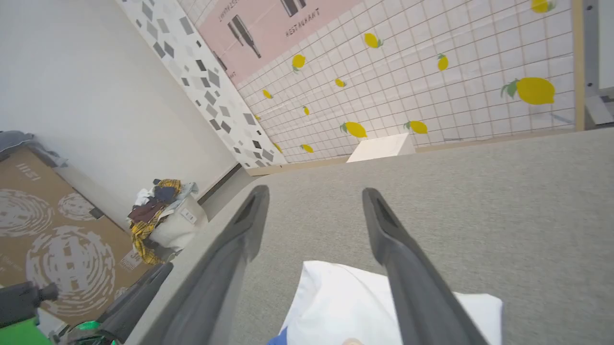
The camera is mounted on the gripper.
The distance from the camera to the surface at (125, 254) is 1.533 m.
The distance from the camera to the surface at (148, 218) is 1.442 m.
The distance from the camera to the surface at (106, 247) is 1.462 m.
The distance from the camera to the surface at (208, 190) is 2.111 m.
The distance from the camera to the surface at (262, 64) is 1.100 m.
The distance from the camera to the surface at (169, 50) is 1.411 m.
